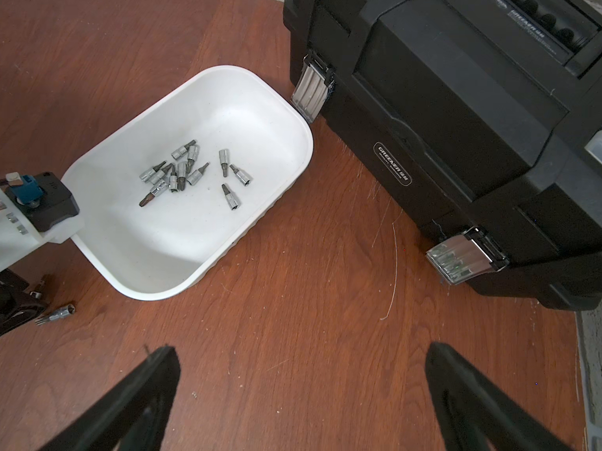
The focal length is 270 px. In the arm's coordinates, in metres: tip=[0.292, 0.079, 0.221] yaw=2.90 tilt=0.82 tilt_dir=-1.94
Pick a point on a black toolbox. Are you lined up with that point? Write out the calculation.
Black toolbox: pixel (481, 80)
Spot straight below the gripper: (279, 330)
Offset right in the image ≈ 0.138 m
Offset up in the image ≈ 0.174 m
Image right, in the arm's axes = (cos(yaw), sin(yaw)) = (cos(2.90), sin(2.90)) = (-0.971, 0.239)
Image up, in the arm's axes = (-sin(yaw), cos(yaw)) = (-0.239, -0.971)
Move = offset right * image right + offset up * image up = 0.138 * (-0.971, 0.239) + 0.174 * (-0.239, -0.971) = (-0.176, -0.136) m
Goal = tip + move = (0.292, 0.079) + (-0.176, -0.136) = (0.116, -0.057) m
Length of the move = sqrt((-0.176)^2 + (-0.136)^2) = 0.222 m
Lined up (within 0.02 m)? 0.222 >= 0.02, so no
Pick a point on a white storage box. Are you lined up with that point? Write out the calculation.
White storage box: pixel (153, 248)
Spot straight below the gripper: (279, 330)
Offset right in the image ≈ -0.146 m
Offset up in the image ≈ 0.079 m
Image right, in the arm's axes = (cos(yaw), sin(yaw)) = (cos(2.90), sin(2.90)) = (-0.971, 0.239)
Image up, in the arm's axes = (-sin(yaw), cos(yaw)) = (-0.239, -0.971)
Move = offset right * image right + offset up * image up = -0.146 * (-0.971, 0.239) + 0.079 * (-0.239, -0.971) = (0.123, -0.112) m
Goal = tip + move = (0.292, 0.079) + (0.123, -0.112) = (0.415, -0.033) m
Length of the move = sqrt(0.123^2 + (-0.112)^2) = 0.166 m
Lined up (within 0.02 m)? 0.166 >= 0.02, so no
